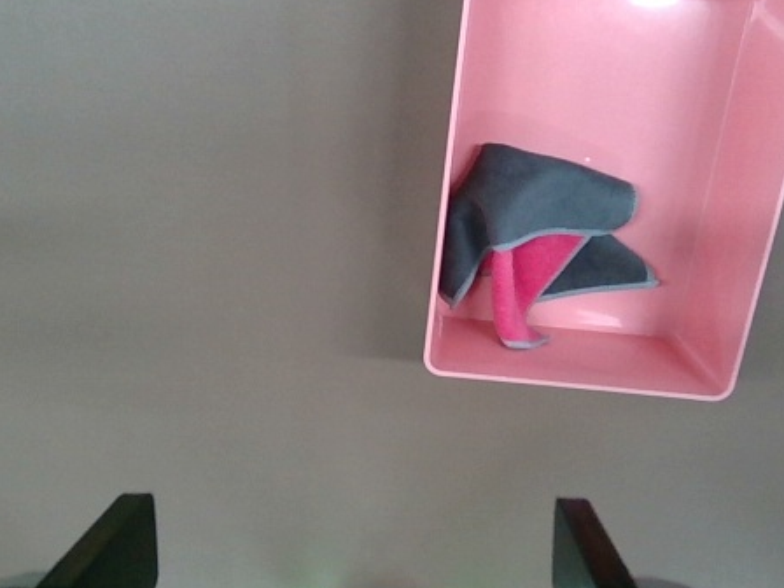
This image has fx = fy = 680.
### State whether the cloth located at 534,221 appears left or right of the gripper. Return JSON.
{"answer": "right"}

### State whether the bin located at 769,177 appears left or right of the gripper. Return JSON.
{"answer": "right"}

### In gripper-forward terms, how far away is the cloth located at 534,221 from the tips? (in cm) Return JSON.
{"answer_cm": 39.9}

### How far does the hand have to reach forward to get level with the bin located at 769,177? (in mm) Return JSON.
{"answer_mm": 330}

